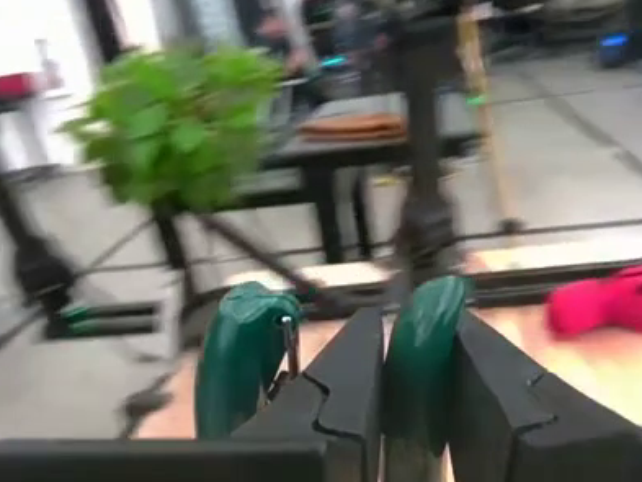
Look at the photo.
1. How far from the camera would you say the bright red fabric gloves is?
About 63.5 centimetres
